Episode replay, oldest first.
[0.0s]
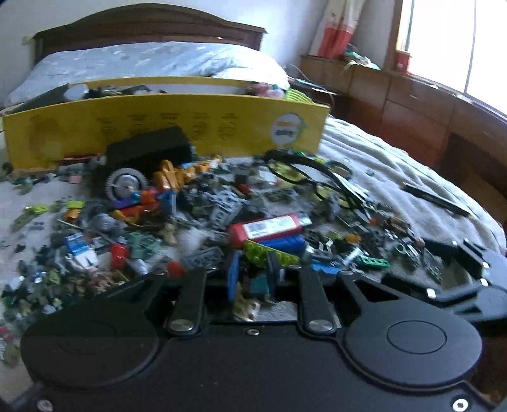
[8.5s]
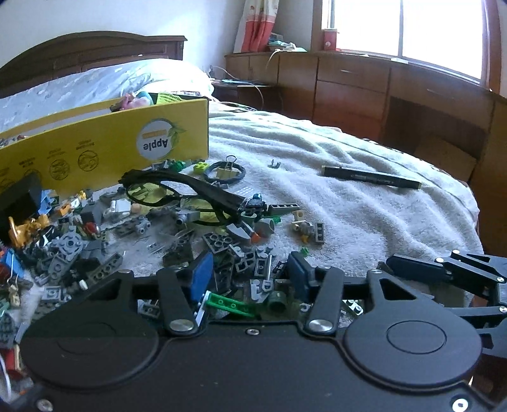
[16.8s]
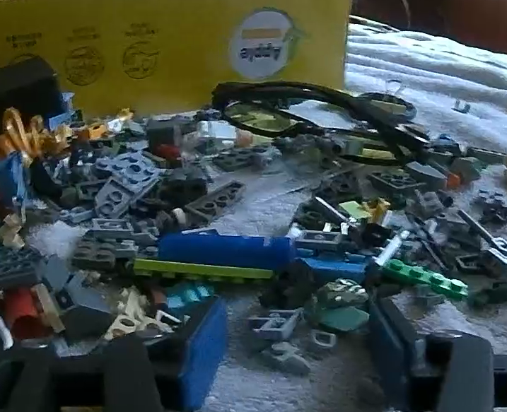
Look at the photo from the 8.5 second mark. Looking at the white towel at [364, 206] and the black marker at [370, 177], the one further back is the black marker.
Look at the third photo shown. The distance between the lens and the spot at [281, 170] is 27.7 centimeters.
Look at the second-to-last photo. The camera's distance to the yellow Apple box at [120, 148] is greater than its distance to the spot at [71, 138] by 5.0 centimeters.
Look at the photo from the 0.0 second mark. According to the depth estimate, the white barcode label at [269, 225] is 19.4 centimeters from the camera.
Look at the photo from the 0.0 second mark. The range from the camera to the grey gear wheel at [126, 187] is 19.7 centimeters.
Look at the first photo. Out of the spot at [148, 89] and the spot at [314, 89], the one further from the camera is the spot at [314, 89].
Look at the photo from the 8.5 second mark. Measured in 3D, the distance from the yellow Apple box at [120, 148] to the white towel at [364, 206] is 29.5 centimeters.
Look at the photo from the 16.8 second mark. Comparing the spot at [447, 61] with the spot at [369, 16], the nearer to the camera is the spot at [447, 61].
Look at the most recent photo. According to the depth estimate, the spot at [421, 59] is 55.7 centimeters from the camera.
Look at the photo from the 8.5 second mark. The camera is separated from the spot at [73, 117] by 41.4 centimeters.
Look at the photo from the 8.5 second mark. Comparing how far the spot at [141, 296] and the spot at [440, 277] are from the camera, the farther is the spot at [440, 277].
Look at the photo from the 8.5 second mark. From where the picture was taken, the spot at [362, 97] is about 119.2 centimeters away.
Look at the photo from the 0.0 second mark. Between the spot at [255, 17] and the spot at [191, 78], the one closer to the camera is the spot at [191, 78].
